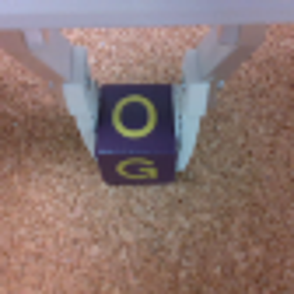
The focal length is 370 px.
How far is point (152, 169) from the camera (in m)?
0.177
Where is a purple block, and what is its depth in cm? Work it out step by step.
Pixel: (134, 145)
Edges: (99, 134), (173, 134)
Apparent span = 173 - 99 = 74 px
Real span: about 3.3 cm
Distance = focal length * real span / apparent span = 370 * 3.3 / 74 = 16.5 cm
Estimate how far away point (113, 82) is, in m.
0.211
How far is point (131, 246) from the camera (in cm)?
17.0
